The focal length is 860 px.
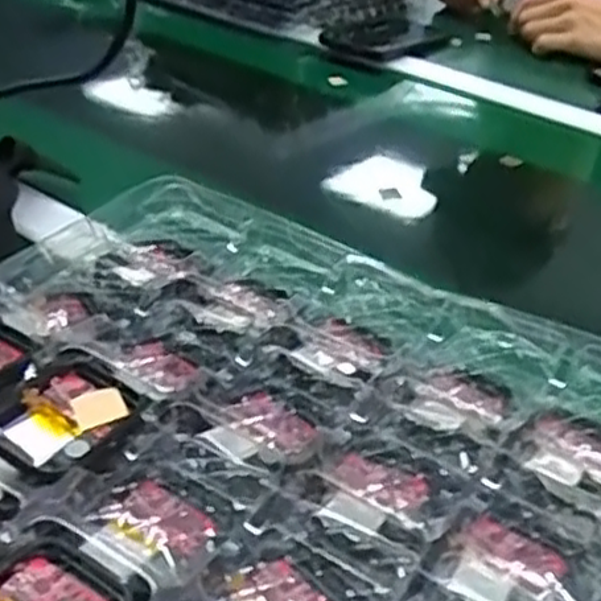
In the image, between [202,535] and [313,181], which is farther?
[313,181]

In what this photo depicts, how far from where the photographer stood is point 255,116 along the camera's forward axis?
37.94 inches

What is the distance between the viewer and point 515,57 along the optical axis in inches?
37.27

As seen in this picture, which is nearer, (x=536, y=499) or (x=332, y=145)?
(x=536, y=499)

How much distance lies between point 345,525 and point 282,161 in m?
0.784

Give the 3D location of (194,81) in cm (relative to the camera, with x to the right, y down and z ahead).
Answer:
(-12.2, -25.3, 99.1)

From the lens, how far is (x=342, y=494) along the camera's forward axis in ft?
0.879

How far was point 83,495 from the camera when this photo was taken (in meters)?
0.263

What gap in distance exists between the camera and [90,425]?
11.12 inches

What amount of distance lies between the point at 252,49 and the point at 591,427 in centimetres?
73.0

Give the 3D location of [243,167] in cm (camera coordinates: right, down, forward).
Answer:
(-6.6, -15.5, 99.8)

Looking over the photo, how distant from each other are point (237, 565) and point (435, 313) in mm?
138

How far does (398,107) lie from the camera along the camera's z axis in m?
1.104

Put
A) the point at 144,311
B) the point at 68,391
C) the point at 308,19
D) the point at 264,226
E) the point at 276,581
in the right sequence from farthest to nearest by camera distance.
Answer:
the point at 308,19 > the point at 264,226 > the point at 144,311 > the point at 68,391 > the point at 276,581

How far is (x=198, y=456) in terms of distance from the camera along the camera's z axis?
0.928 ft

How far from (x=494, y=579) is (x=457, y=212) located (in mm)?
1052

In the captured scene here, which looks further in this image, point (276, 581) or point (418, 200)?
point (418, 200)

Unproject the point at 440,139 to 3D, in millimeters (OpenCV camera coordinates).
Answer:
(195, -224, 1179)

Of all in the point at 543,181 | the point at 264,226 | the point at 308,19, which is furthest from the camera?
the point at 543,181

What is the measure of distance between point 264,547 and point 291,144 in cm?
79.9

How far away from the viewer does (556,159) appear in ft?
3.802

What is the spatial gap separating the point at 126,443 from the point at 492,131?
1018 mm

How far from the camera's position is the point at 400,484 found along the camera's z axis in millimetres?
271
